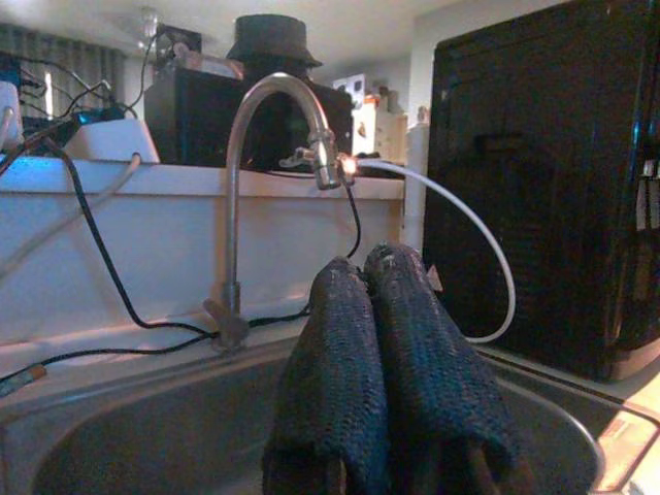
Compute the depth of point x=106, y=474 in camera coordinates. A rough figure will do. about 16 in
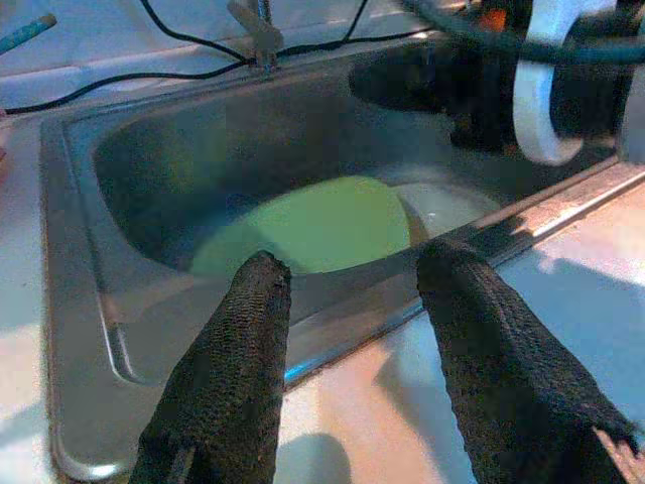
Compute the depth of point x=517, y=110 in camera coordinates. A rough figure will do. about 6 in
